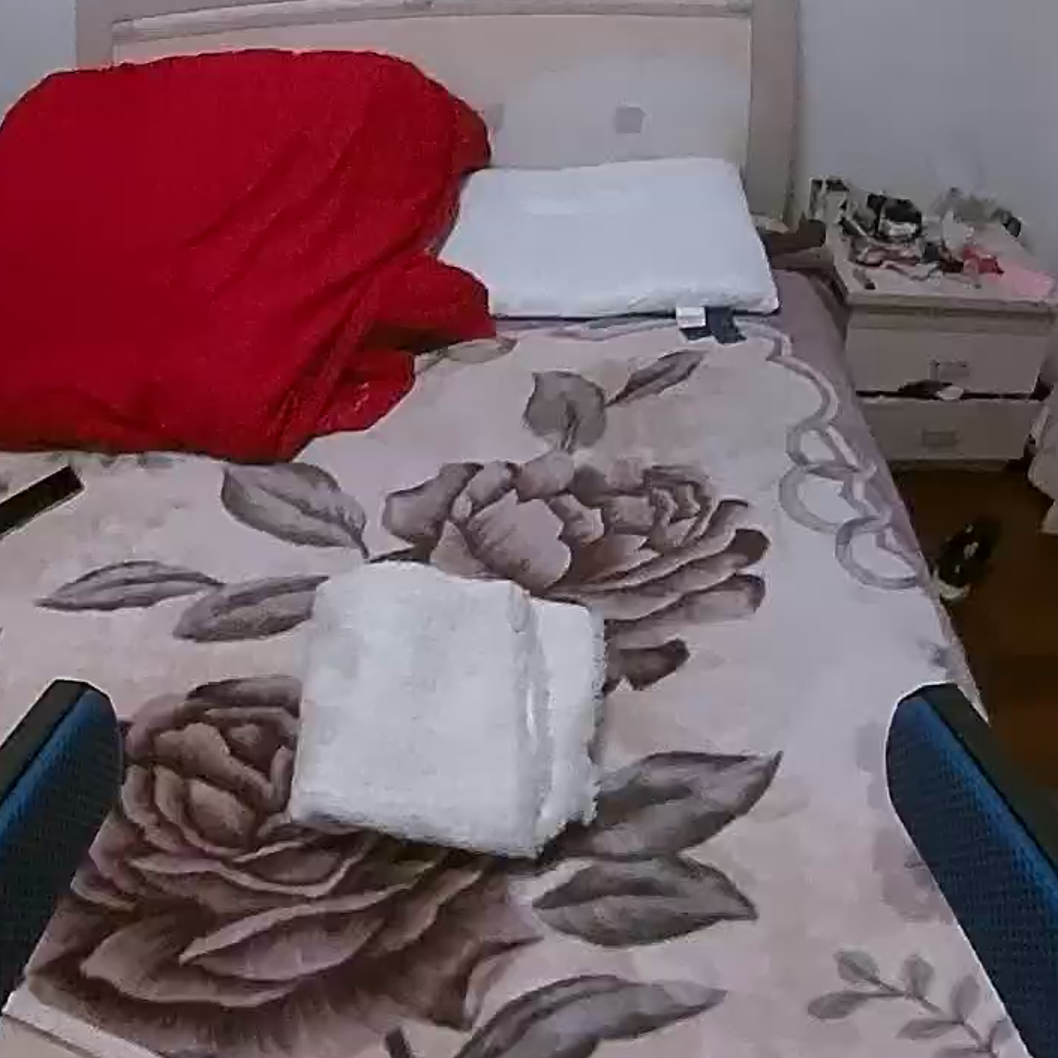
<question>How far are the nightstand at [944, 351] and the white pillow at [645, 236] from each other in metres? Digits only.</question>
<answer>0.62</answer>
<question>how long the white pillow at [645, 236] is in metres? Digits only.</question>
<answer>0.52</answer>
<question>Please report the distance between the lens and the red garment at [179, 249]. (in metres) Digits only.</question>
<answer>1.23</answer>
